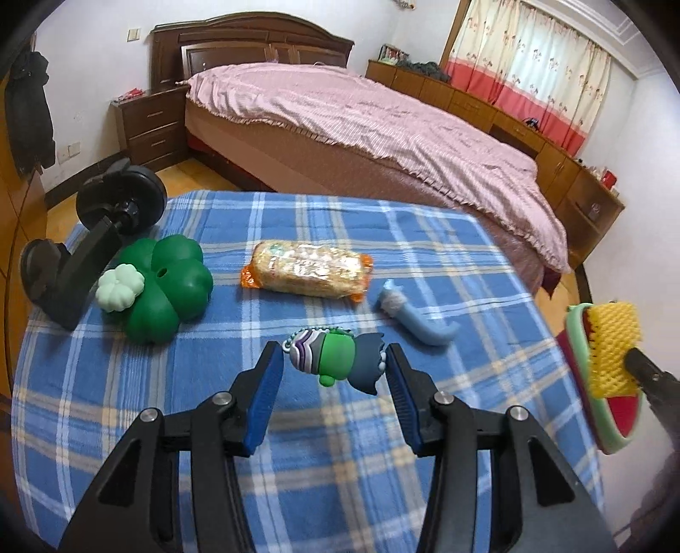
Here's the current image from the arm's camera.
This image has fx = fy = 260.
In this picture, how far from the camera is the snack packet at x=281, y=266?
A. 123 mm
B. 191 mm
B. 191 mm
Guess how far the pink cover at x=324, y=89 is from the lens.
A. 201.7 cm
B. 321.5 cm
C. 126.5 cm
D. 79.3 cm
C. 126.5 cm
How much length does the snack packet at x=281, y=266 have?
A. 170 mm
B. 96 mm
B. 96 mm
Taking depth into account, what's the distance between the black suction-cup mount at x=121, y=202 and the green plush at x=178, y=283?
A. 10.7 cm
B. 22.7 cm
A. 10.7 cm
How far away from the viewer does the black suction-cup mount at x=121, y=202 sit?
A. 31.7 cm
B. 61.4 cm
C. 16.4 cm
C. 16.4 cm
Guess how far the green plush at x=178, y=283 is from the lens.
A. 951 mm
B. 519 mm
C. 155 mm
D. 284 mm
C. 155 mm
